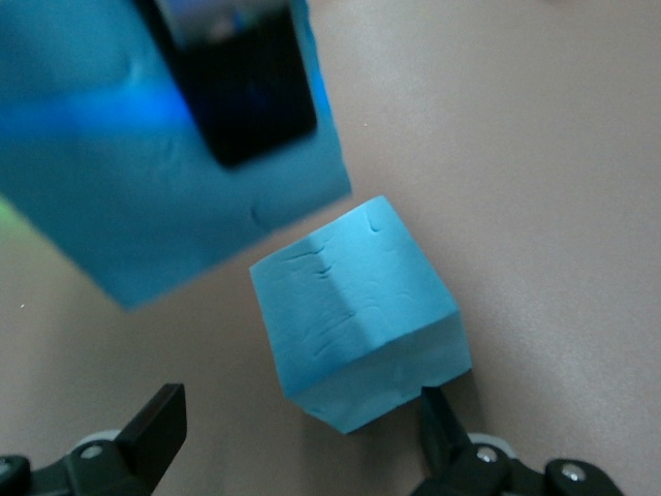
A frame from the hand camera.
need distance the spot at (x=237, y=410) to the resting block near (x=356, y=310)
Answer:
100 millimeters
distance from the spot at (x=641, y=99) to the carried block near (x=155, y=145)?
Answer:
253 millimeters
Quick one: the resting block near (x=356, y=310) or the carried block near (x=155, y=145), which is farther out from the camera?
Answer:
the resting block
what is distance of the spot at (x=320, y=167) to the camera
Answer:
129 millimeters
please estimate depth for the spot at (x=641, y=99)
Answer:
220 millimeters
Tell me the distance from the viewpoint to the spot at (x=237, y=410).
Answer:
195 millimeters
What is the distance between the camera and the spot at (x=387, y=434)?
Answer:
167 millimeters
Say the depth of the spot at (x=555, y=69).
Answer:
255 millimeters
